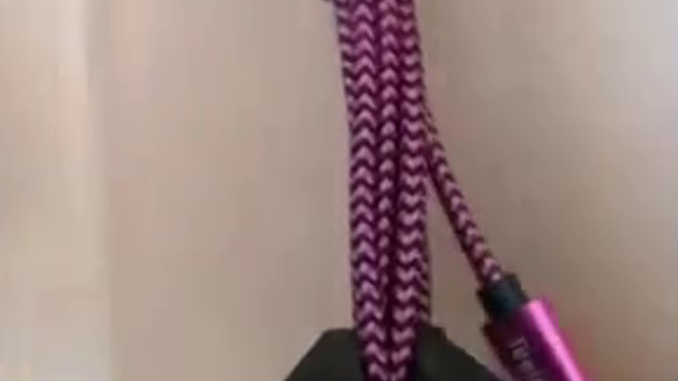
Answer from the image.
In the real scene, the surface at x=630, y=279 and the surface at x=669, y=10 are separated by 3.9 cm, point to point.
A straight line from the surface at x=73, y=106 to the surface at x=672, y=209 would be 10.9 cm long.
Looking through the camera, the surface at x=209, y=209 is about 13.7 cm away.
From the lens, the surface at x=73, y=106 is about 14.8 cm away.
